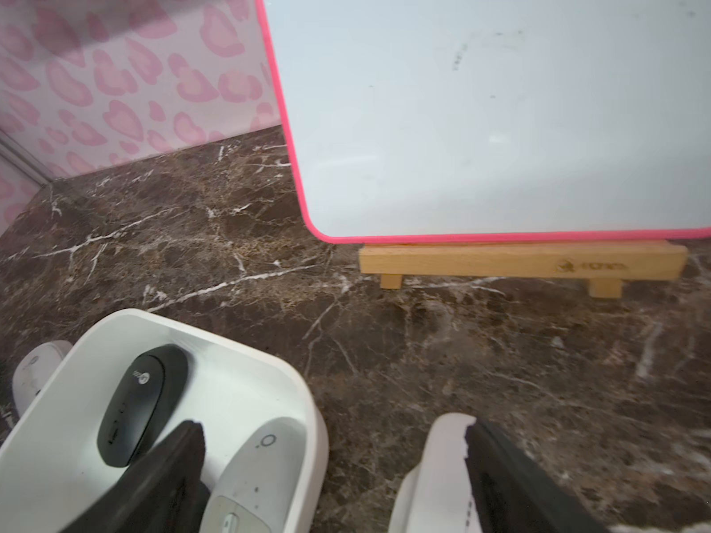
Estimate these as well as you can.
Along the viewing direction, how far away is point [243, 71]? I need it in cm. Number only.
46.8
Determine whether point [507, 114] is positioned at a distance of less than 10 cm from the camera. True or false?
false
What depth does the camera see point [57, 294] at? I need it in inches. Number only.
15.5
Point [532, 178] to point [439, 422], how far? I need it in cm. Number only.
15.9
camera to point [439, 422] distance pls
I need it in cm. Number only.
20.1
